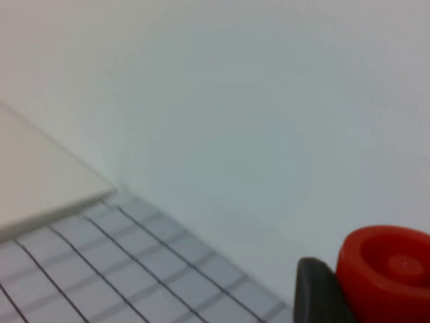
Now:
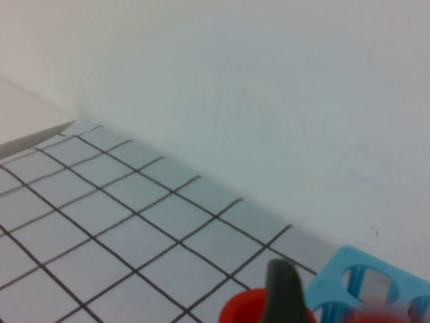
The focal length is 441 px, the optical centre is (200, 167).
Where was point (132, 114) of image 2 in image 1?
[163, 195]
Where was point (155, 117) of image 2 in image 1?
[183, 201]
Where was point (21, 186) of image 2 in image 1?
[72, 250]
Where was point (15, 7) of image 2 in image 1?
[74, 92]
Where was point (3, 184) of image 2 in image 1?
[59, 249]
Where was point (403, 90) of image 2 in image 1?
hidden
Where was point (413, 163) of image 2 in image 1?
hidden
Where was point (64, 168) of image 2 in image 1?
[106, 237]
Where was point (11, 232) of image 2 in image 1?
[66, 293]
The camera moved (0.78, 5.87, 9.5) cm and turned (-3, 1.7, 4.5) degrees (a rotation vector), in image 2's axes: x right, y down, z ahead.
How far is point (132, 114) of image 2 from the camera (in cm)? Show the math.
In image 1: (163, 195)
Lens distortion: small
Without the rotation = (163, 195) rotated by (3, -1.7, -4.5) degrees = (151, 175)
Disparity in y = 175 - 114 = 61 px
Pixels from centre = 175 - 167 = 8 px
Depth = (focal length * move down - pixels from centre * move ahead) / disparity = (441 * 5.87 - 8 * 9.5) / 61 = (2588.67 - 76) / 61 = 2512.67 / 61 = 41.2 cm
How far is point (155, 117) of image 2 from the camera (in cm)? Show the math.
In image 1: (183, 201)
Lens distortion: small
Without the rotation = (183, 201) rotated by (3, -1.7, -4.5) degrees = (172, 180)
Disparity in y = 180 - 117 = 63 px
Pixels from centre = 180 - 167 = 13 px
Depth = (focal length * move down - pixels from centre * move ahead) / disparity = (441 * 5.87 - 13 * 9.5) / 63 = (2588.67 - 123.5) / 63 = 2465.17 / 63 = 39.1 cm
